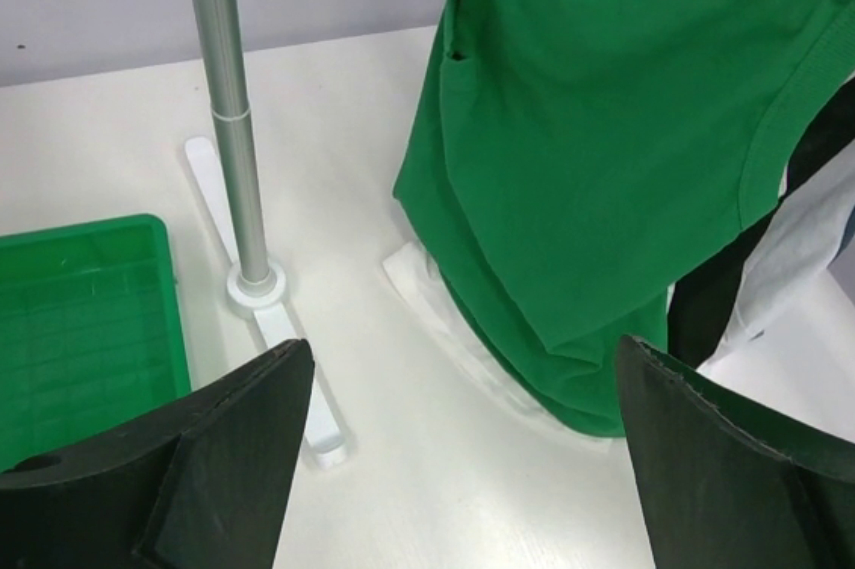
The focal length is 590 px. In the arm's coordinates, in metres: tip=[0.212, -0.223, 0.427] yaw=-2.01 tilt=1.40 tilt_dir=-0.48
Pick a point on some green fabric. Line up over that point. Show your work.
Green fabric: at (624, 87)
Where the gripper would land: (359, 535)
Gap right in the picture ≈ 0.128 m
Gap up in the picture ≈ 0.238 m
Picture right, in the arm's axes = (cos(yaw), sin(yaw)) = (cos(-2.01), sin(-2.01)) = (-0.425, -0.905)
Picture up, in the arm's axes = (-sin(yaw), cos(yaw)) = (0.905, -0.425)
Move = gap right * picture right + gap up * picture up = 0.128 * (-0.425, -0.905) + 0.238 * (0.905, -0.425) = (0.161, -0.217) m
New position = tip + move = (0.212, -0.223) + (0.161, -0.217) = (0.373, -0.440) m
Length of the move = sqrt(0.161^2 + (-0.217)^2) = 0.270 m
Lined up before the move (within 0.02 m)? 0.270 >= 0.02, so no
